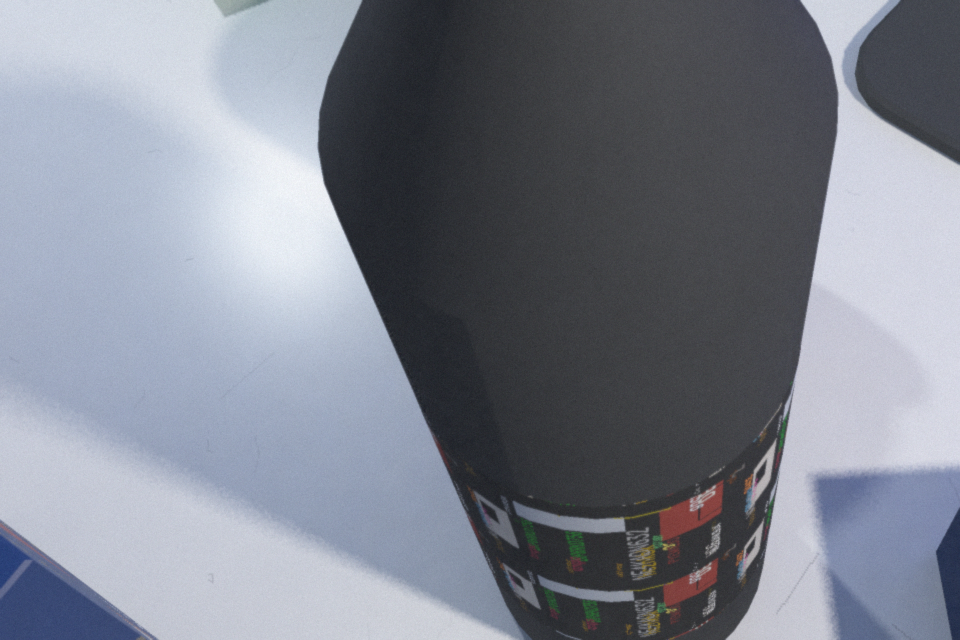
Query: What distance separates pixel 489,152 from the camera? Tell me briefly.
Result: It's roughly 18.6 centimetres from the lens.
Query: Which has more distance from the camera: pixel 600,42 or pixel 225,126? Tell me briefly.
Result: Farther: pixel 225,126
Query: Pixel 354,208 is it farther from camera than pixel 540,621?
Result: no
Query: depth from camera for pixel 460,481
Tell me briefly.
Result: It's about 30.0 centimetres away.
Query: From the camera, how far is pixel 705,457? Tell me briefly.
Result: Looks like 25.7 centimetres.
